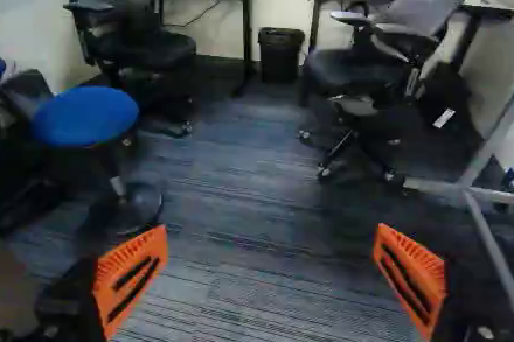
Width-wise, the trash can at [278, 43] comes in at 0.32 metres.
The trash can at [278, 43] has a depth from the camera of 2.28 metres.
